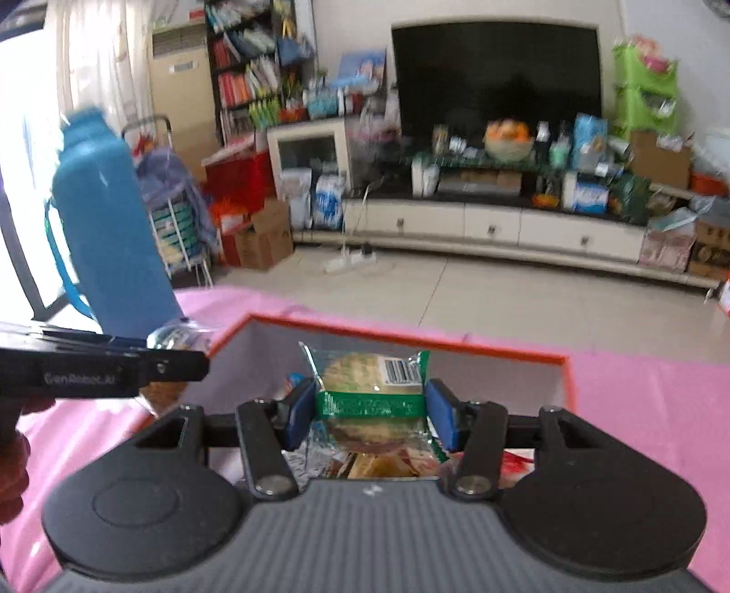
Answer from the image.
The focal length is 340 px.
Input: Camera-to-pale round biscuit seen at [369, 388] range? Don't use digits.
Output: twelve centimetres
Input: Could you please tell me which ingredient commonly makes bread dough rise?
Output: Yeast
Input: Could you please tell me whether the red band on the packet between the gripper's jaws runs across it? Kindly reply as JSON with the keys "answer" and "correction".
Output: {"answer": "Yes, a band runs across the packet.", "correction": "The band is green, not red."}
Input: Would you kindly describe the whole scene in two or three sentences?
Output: A gripper holds a clear packet above an open grey box with an orange rim, which sits on a pink-covered surface beside a tall blue container with a handle. At the left, a second gripper also holds a packet, and part of a hand is visible. Behind is a cluttered living room with a television on a long white cabinet, a full bookshelf and a pale tiled floor.
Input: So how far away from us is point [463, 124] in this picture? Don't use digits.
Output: one hundred thirty-nine centimetres
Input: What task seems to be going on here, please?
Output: Moving packaged food into or out of a box
